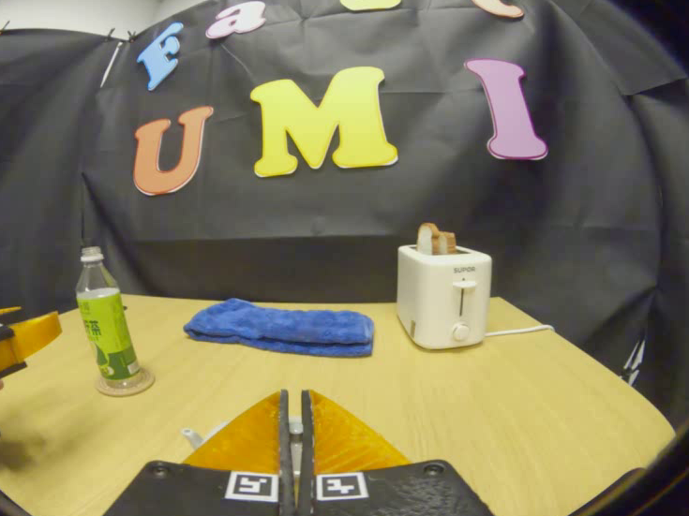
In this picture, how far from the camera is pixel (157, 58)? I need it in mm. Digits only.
763
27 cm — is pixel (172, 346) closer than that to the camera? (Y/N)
N.
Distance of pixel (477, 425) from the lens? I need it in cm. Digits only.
24.1
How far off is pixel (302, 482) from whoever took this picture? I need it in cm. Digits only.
6.7
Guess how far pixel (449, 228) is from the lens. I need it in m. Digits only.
0.632
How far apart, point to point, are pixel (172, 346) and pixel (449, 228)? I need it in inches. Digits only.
23.9
